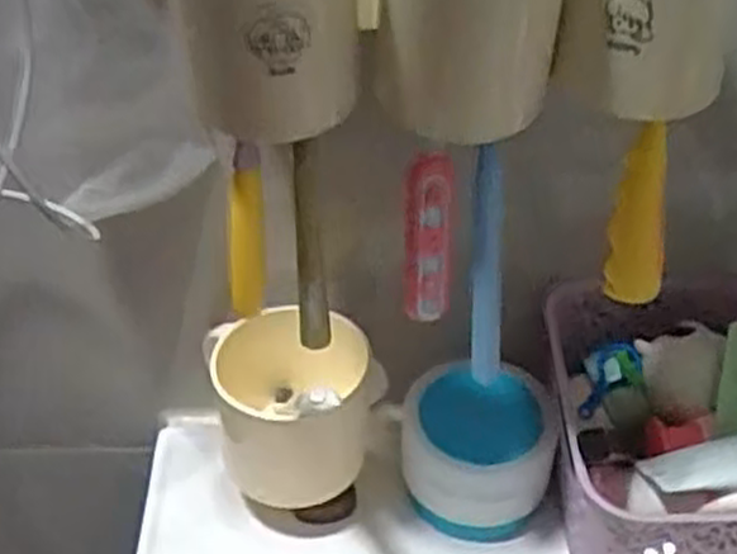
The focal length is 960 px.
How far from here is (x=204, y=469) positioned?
598mm

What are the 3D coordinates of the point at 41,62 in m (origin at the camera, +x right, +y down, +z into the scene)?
(-0.154, -0.101, 0.450)

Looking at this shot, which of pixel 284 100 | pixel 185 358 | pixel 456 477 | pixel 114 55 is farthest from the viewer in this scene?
pixel 185 358

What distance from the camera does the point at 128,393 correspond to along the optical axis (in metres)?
0.614

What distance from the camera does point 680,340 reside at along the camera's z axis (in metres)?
0.558

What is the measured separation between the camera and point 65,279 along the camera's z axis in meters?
0.541

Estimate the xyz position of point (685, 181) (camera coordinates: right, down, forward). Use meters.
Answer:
(0.231, -0.069, 0.688)

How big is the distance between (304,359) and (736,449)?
0.802ft

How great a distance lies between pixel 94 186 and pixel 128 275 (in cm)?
7.3

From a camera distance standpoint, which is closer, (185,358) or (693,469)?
(693,469)

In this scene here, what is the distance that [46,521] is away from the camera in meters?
0.694

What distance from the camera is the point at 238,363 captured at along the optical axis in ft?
1.889

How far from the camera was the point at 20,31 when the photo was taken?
433 millimetres

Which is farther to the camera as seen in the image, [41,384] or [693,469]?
[41,384]

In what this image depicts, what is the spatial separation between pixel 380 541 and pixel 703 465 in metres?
0.186

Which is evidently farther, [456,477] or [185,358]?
[185,358]

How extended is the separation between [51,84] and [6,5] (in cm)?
4.5

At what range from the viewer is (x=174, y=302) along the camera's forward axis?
55.6 centimetres

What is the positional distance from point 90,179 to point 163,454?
200mm

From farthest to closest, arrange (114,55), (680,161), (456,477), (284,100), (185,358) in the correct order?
1. (680,161)
2. (185,358)
3. (456,477)
4. (114,55)
5. (284,100)

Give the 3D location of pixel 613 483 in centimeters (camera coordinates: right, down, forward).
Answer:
(13.4, 11.2, 52.9)

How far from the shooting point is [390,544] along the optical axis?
0.563 meters

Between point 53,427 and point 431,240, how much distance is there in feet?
1.122
